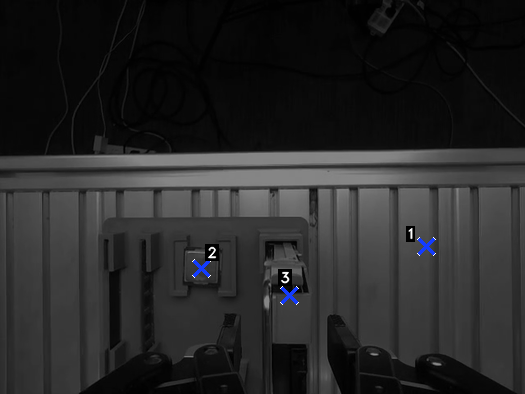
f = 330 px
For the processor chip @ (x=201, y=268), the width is 0.036m.
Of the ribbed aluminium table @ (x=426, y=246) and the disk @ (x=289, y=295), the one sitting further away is the ribbed aluminium table.
